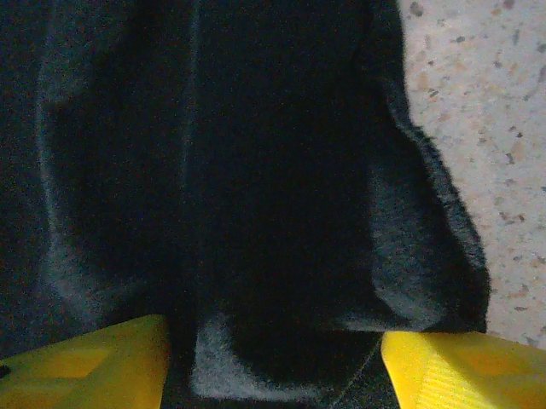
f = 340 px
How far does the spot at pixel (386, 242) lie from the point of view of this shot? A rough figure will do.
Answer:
8 cm
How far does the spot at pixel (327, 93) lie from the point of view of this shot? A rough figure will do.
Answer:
8 cm
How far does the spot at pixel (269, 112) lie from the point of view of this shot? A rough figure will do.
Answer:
8 cm
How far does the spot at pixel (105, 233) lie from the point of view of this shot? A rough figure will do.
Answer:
10 cm
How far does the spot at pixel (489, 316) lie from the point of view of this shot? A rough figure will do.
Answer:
9 cm
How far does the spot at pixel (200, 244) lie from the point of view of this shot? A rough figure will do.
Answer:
9 cm
